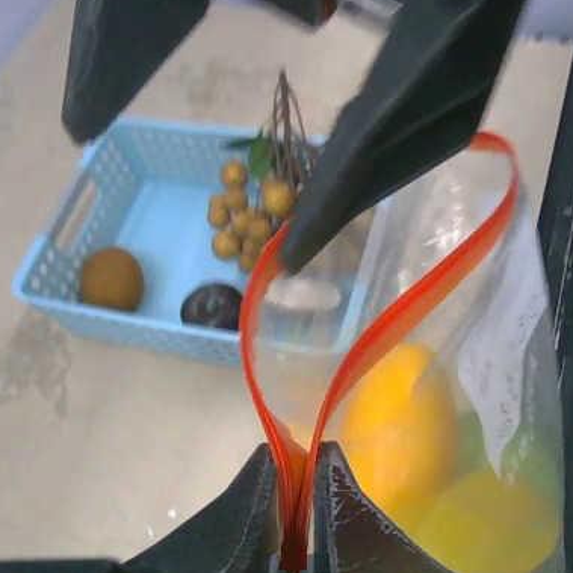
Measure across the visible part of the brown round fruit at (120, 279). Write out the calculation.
Physical span: about 5.6 cm
Edge pixels: (80, 279), (144, 279)
Span in pixels = 144 - 80 = 64 px
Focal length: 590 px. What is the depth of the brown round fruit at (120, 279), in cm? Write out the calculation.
Depth = focal length * physical span / span in pixels = 590 * 5.6 / 64 = 51.6 cm
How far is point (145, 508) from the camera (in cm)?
47.8
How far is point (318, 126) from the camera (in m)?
0.649
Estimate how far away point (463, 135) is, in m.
0.183
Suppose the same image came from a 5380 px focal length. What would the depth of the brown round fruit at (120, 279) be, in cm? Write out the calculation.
Depth = focal length * physical span / span in pixels = 5380 * 5.6 / 64 = 470.7 cm
